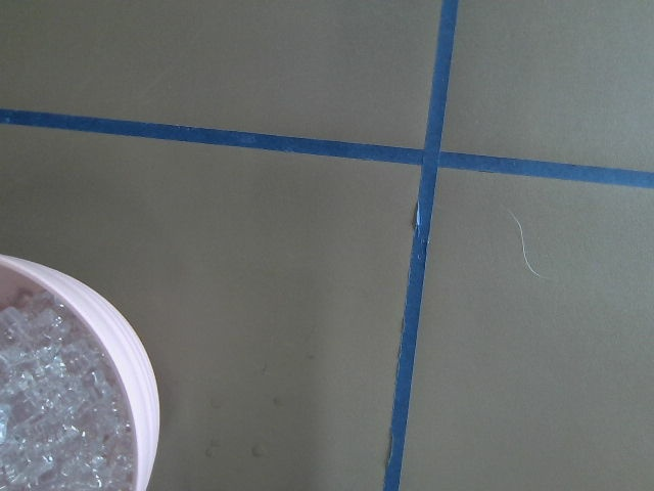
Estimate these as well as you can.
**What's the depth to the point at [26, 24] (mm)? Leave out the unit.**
322

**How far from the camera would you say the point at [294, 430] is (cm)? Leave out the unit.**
31.9

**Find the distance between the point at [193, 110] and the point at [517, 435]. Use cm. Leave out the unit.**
30.4

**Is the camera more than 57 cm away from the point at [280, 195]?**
Nope

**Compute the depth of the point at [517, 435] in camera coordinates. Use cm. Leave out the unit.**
31.1

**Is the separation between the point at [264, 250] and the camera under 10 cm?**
Nope

